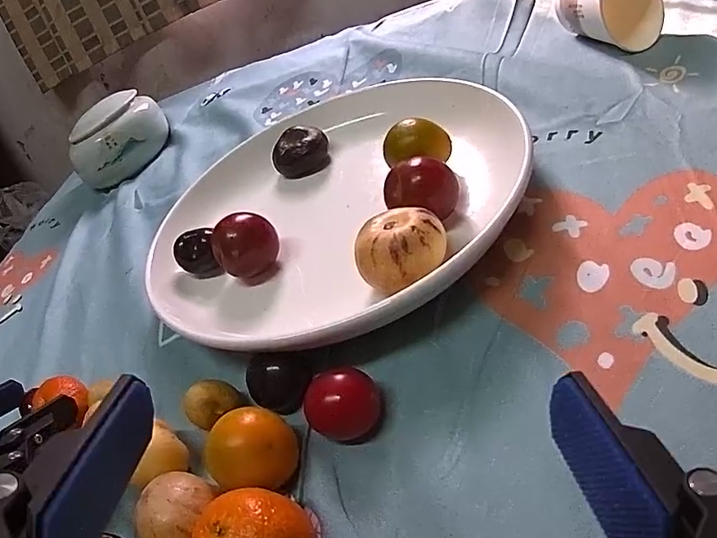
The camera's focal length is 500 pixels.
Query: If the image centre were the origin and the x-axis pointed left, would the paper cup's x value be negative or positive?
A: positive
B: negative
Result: B
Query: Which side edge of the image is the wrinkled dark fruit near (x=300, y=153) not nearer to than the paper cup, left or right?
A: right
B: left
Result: A
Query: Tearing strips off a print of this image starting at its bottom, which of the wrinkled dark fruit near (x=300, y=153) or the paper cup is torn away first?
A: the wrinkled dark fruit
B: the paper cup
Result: A
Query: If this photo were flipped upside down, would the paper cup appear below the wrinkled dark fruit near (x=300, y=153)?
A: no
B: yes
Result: B
